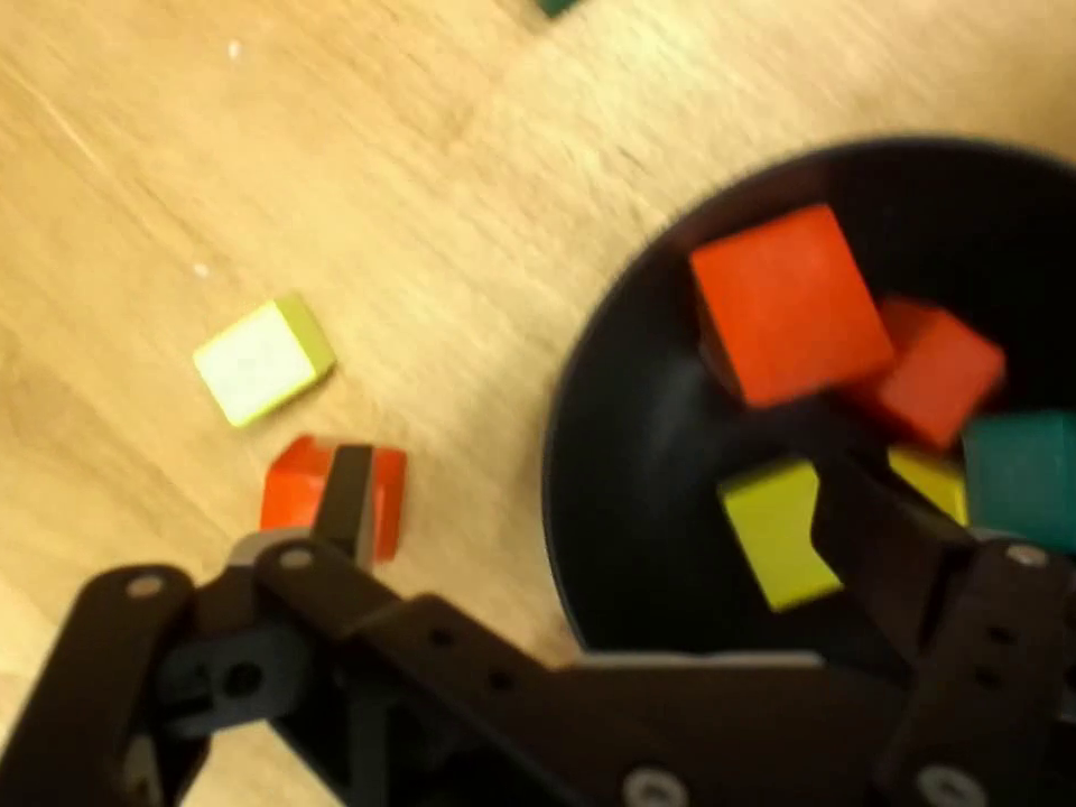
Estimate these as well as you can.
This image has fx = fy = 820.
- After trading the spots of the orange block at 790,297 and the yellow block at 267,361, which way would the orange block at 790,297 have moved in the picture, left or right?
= left
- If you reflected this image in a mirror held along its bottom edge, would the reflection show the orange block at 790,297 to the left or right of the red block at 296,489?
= right
